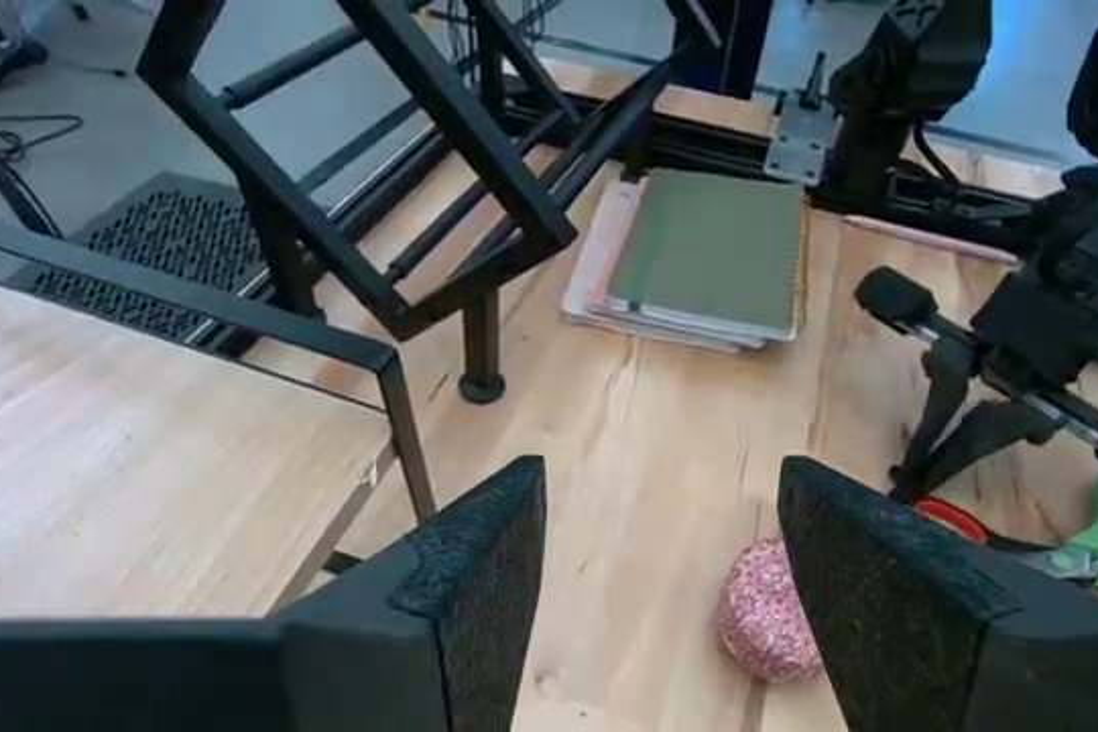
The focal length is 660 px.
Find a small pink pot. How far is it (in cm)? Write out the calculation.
Location: (769, 608)
Edges: (739, 553), (781, 682)
Apparent size = √((781 - 739)² + (682 - 553)²) = 136 px
Physical size ≈ 5.8 cm
Distance = focal length · physical size / apparent size = 660 · 5.8 / 136 = 28.1 cm
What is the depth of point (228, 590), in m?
0.175
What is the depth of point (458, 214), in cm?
46.8
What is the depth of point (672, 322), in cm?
44.4
